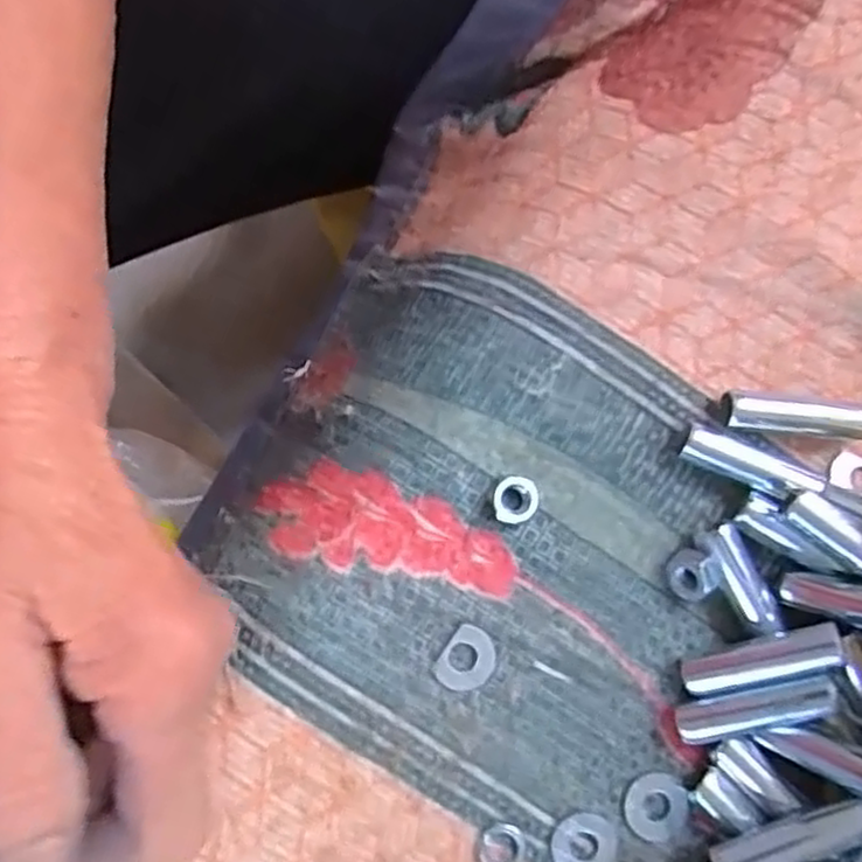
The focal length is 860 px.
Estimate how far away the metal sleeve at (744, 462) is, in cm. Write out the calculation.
Endpoints: (686, 435), (821, 492)
Physical span ≈ 4.2 cm
Span in the image = √((821 - 686)² + (492 - 435)²) = 147 px
Depth = focal length × physical span / span in the image = 860 × 4.2 / 147 = 24.6 cm
